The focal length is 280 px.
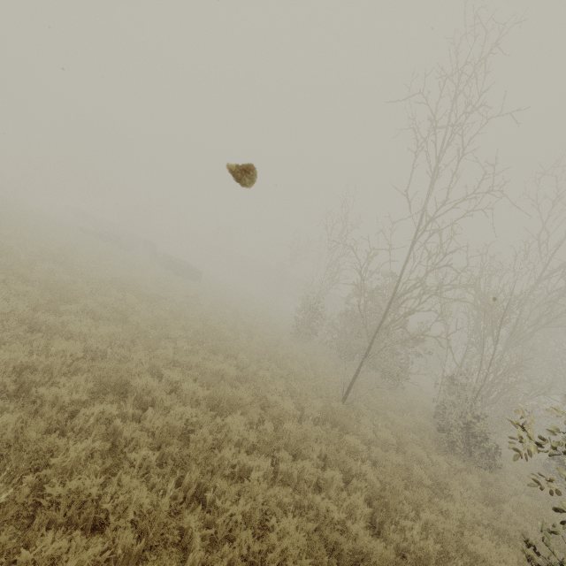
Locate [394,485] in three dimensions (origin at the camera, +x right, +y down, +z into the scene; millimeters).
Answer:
(2613, 4740, 6609)

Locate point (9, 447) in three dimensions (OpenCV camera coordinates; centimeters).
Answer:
(-391, 235, 405)

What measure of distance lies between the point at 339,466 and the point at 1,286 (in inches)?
403

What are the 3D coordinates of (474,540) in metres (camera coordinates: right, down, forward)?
(4.05, 5.45, 5.98)

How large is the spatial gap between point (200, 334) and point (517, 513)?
37.6 feet

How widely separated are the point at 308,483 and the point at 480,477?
7684 millimetres

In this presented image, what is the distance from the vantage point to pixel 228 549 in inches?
158

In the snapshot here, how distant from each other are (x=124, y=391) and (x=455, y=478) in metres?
9.39

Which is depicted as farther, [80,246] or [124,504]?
[80,246]

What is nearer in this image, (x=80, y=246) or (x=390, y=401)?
(x=390, y=401)

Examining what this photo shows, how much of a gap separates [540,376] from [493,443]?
753 inches

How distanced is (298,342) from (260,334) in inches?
198

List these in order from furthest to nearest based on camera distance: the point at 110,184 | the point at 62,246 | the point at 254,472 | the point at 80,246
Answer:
the point at 110,184, the point at 80,246, the point at 62,246, the point at 254,472

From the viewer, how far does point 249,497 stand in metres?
4.81

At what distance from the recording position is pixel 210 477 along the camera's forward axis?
4.63 m

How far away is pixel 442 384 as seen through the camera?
14.1m

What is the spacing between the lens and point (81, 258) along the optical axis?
15.6 m

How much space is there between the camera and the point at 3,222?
1491 cm

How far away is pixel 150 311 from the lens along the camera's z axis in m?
12.8

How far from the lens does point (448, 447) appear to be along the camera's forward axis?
36.2 feet

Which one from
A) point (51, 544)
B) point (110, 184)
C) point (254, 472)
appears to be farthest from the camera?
point (110, 184)

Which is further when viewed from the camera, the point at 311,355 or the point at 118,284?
the point at 311,355

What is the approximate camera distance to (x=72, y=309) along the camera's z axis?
836cm
